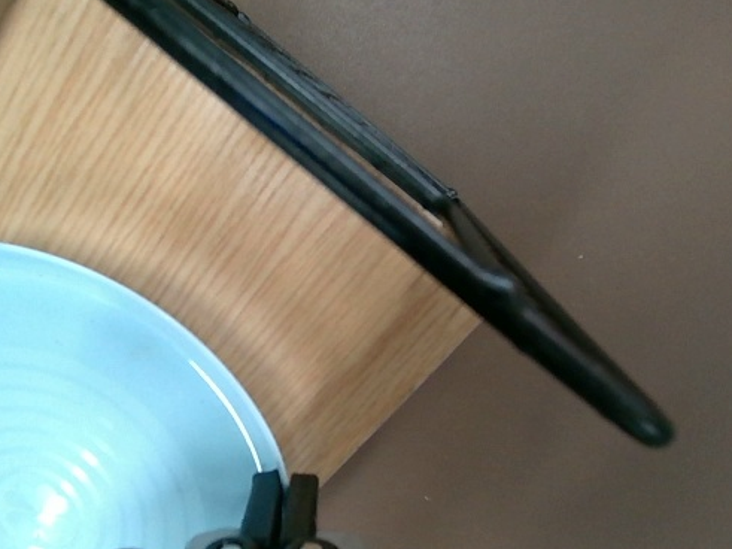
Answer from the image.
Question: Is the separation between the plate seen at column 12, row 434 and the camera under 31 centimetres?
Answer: Yes.

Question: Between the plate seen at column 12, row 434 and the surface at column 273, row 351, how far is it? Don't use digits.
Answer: Nine centimetres.

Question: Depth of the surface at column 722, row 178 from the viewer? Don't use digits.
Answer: Thirty centimetres.

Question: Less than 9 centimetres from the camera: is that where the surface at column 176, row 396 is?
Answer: No.

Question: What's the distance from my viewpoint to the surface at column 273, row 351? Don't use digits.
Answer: Sixteen centimetres.

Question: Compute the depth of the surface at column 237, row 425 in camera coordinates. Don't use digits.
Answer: Sixteen centimetres.

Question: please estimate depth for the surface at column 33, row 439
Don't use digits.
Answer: Seventeen centimetres.

